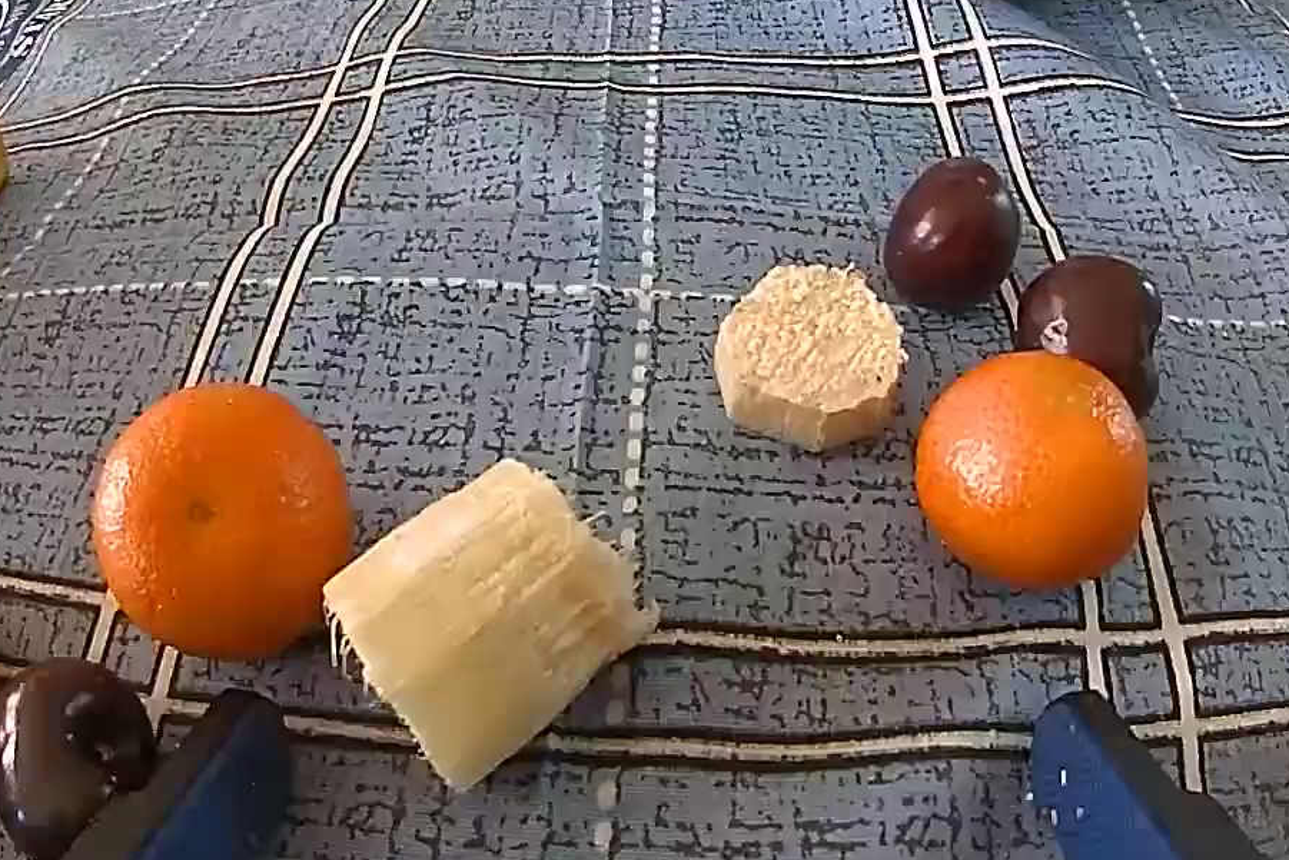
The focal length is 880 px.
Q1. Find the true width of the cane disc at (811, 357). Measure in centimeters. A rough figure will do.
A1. 3 cm

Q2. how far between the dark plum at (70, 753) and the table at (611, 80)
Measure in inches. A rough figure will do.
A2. 7 in

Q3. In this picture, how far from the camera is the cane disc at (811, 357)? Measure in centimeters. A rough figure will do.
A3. 13 cm

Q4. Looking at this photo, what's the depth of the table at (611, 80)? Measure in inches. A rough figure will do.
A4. 8 in

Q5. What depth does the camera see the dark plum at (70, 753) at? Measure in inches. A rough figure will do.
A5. 3 in

